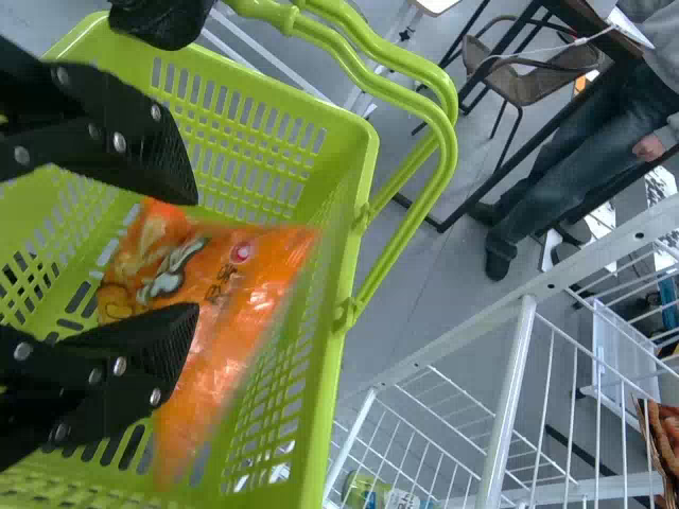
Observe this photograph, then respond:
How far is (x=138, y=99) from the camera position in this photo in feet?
0.46

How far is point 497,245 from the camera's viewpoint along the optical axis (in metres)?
1.79

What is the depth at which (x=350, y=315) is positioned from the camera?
245 millimetres

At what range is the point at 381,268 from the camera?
0.23 meters

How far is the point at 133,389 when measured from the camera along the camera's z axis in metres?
0.13
